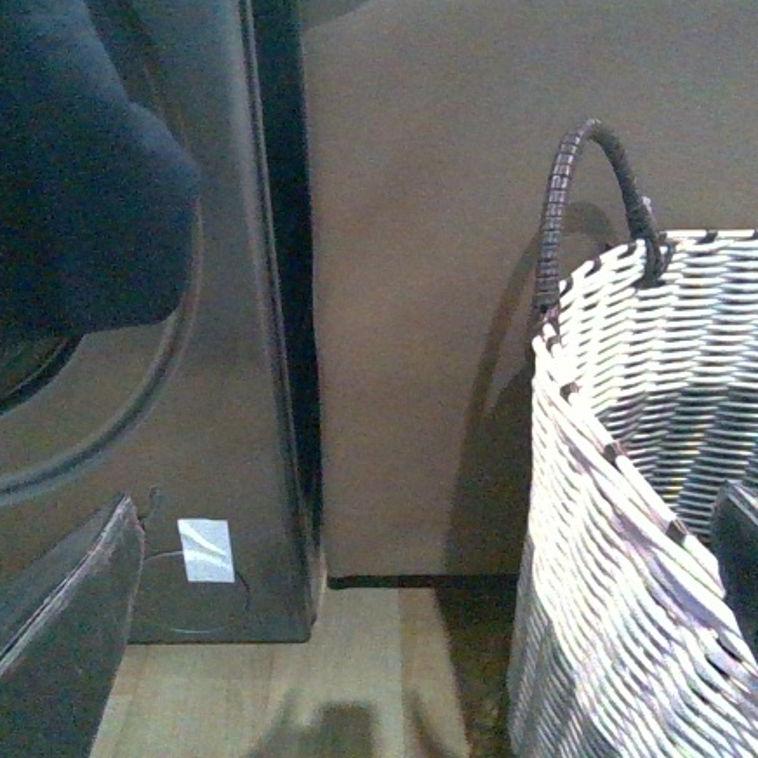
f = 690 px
gripper tip distance to the basket handle located at 640,218:
36.5 cm
